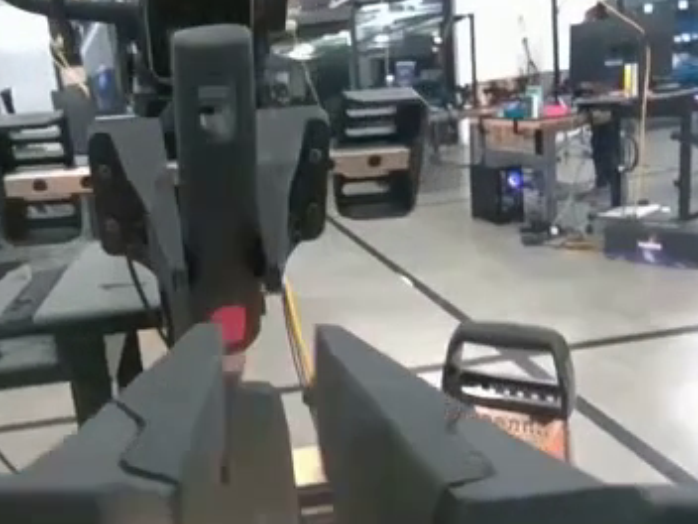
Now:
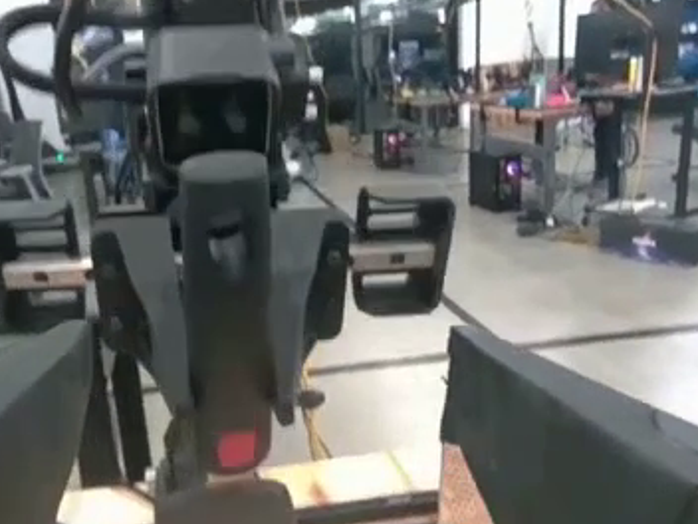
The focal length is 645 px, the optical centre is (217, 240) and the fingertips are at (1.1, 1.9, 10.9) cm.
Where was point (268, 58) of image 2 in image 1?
out of view
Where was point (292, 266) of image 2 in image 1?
[276, 160]
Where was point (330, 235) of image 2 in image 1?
[311, 131]
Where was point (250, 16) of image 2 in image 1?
out of view
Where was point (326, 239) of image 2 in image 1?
[307, 135]
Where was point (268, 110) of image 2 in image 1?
[251, 11]
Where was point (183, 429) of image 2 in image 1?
[179, 298]
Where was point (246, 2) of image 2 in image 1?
out of view
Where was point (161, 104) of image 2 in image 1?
[150, 13]
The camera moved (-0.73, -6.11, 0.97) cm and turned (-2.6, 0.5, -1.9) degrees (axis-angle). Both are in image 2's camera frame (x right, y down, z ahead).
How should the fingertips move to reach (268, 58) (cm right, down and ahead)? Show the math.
Match in image 1: out of view, so can't triangulate
Estimated depth ≈ 23.7 cm
Right of the camera = (x - centre x) × depth / focal length = (268 - 217) × 23.7 / 645 = 1.9 cm
Down from the camera = (y - centre y) × depth / focal length = (58 - 240) × 23.7 / 645 = -6.7 cm
From the fingertips = (right, down, depth) - fingertips = (1.9, -6.7, 23.7) - (1.1, 1.9, 10.9) = (0.8, -8.6, 12.8) cm
Between the fingers? no
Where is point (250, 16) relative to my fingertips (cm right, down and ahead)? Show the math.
Match in image 1: out of view, so can't triangulate
Estimated depth ≈ 28.5 cm
Right of the camera = (x - centre x) × depth / focal length = (250 - 217) × 28.5 / 645 = 1.5 cm
Down from the camera = (y - centre y) × depth / focal length = (16 - 240) × 28.5 / 645 = -9.9 cm
From the fingertips = (right, down, depth) - fingertips = (1.5, -9.9, 28.5) - (1.1, 1.9, 10.9) = (0.4, -11.8, 17.6) cm
Between the fingers? no
